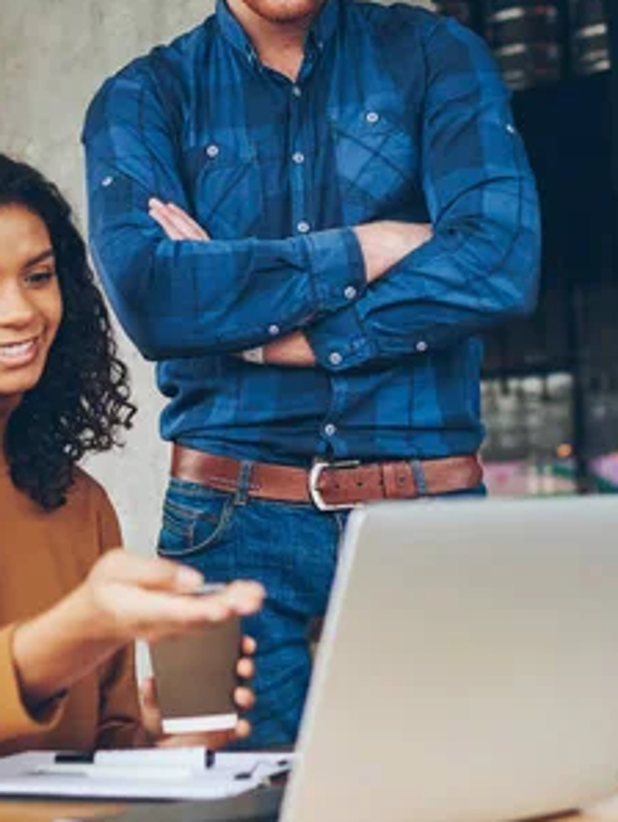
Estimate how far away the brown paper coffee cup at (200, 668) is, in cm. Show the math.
Edge pixels: (197, 626), (197, 734)
Actual size: about 8.4 cm
Size in pixels = 734 - 626 = 108 px
Focal length: about 1770 px
Distance from the camera = focal length * actual size / size in pixels = 1770 * 8.4 / 108 = 137.7 cm
